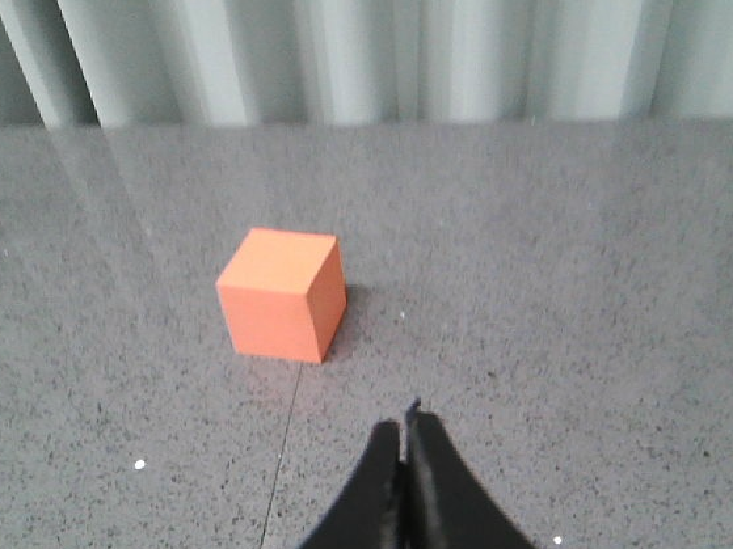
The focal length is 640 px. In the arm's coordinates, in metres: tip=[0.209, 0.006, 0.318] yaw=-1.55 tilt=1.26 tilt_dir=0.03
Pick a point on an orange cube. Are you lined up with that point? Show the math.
Orange cube: pixel (282, 283)
Going straight down, the gripper lands: below the image
Offset right in the image ≈ -0.079 m
Offset up in the image ≈ 0.239 m
Image right, in the arm's axes = (cos(yaw), sin(yaw)) = (cos(-1.55), sin(-1.55)) = (0.021, -1.000)
Image up, in the arm's axes = (-sin(yaw), cos(yaw)) = (1.000, 0.021)
Move = offset right · image right + offset up · image up = -0.079 · (0.021, -1.000) + 0.239 · (1.000, 0.021) = (0.237, 0.084) m
Target = tip + move = (0.209, 0.006) + (0.237, 0.084) = (0.446, 0.090) m
Length of the move = √(0.237² + 0.084²) = 0.251 m
Lined up (within 0.02 m)? 0.251 ≥ 0.02, so no
